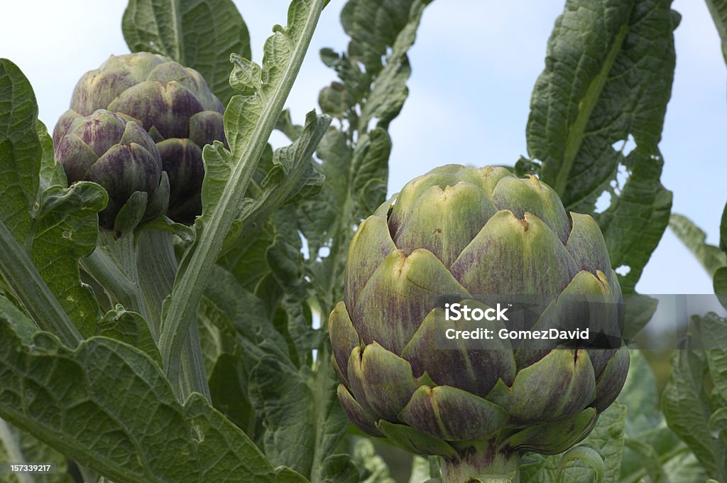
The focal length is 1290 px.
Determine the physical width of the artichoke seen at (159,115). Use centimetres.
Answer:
8.8 cm.
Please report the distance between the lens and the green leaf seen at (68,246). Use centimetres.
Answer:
65.0 cm.
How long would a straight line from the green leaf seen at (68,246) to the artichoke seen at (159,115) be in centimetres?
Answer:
9.6 cm.
